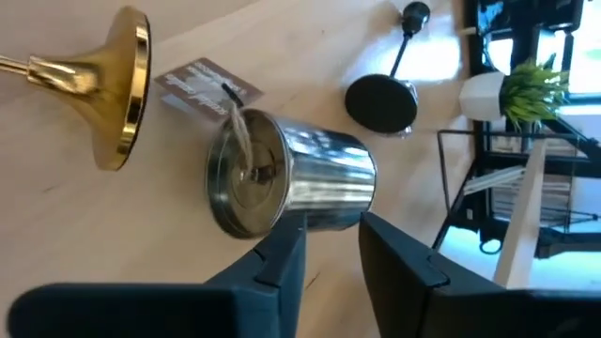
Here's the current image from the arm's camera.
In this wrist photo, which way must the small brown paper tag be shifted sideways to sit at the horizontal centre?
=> right
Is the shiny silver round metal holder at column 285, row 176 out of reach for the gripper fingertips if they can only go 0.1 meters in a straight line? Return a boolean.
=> false
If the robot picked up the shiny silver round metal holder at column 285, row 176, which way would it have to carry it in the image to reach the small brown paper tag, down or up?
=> up
